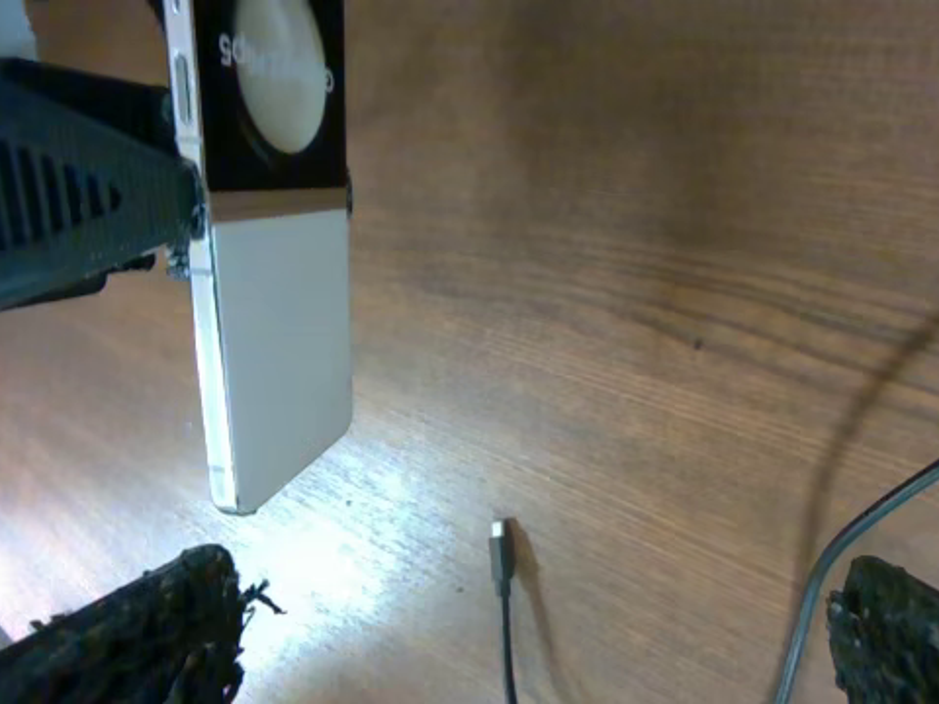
The lateral shift required before the jaws line up with the phone @ (257, 49) is 7 cm to the left.
Looking down the gripper's axis, the fingertips are behind the phone @ (257, 49) by 10 cm.
Pointing the TCP at the phone @ (257, 49) means moving it in the image up.
